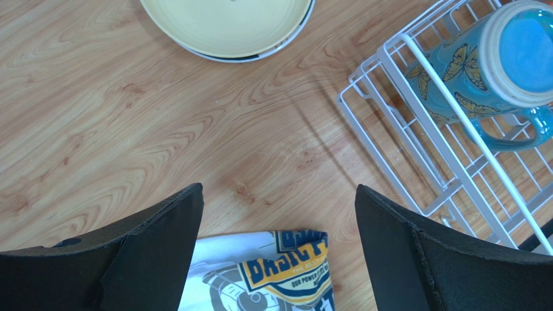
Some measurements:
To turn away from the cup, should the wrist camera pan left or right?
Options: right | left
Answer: left
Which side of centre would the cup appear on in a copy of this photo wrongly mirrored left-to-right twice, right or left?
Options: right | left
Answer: right
